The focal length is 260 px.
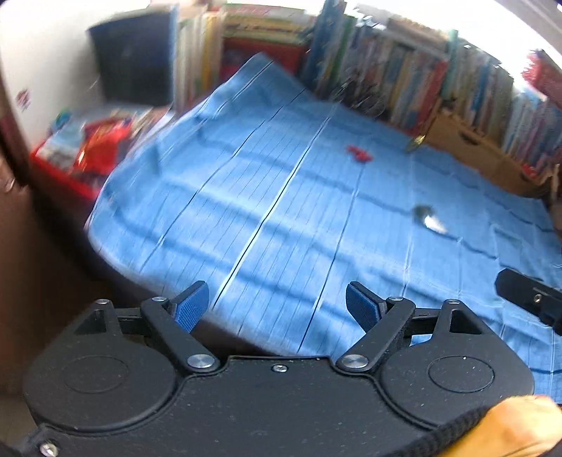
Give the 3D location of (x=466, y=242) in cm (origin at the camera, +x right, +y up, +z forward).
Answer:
(34.7, -3.9, 39.8)

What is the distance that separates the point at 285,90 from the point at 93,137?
18.20 inches

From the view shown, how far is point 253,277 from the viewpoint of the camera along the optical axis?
0.316 metres

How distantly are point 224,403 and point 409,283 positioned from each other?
351 millimetres

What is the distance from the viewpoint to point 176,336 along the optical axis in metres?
0.071

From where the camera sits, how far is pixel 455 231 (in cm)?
41.0

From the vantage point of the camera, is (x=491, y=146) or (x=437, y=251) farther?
(x=491, y=146)

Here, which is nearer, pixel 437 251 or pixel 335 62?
pixel 437 251

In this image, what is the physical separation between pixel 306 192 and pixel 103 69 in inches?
20.37

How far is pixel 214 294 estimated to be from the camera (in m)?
0.290

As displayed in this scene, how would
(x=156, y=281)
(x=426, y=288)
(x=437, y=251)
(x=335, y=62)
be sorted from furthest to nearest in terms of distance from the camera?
(x=335, y=62)
(x=437, y=251)
(x=426, y=288)
(x=156, y=281)

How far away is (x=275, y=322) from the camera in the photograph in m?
0.284

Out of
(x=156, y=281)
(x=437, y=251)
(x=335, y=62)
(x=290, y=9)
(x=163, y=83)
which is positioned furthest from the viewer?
(x=335, y=62)

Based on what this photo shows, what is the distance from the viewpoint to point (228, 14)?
535 mm

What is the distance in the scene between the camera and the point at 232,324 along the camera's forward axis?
0.905 ft

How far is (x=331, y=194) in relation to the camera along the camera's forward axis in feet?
1.379

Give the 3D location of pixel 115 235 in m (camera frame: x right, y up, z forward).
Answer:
(-0.226, -0.018, 0.313)

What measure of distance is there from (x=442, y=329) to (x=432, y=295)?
314 mm

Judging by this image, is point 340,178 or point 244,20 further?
point 244,20

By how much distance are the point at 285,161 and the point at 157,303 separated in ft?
1.286

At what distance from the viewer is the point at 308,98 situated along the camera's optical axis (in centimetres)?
62.4

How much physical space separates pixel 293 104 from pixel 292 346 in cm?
53.0

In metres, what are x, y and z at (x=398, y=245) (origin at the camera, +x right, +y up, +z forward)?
(0.183, -0.036, 0.374)
